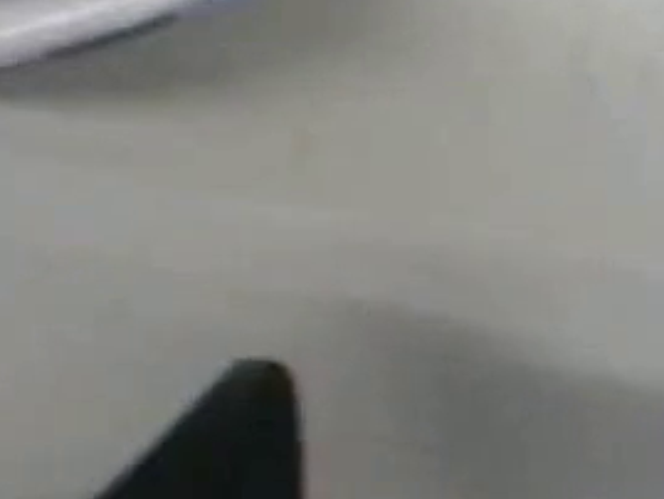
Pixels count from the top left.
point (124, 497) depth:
9 cm.
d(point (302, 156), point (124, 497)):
8 cm.
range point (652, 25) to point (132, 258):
8 cm.
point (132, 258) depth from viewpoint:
17 cm.
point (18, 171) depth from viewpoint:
17 cm.
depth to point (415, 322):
17 cm.
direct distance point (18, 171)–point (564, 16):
8 cm.
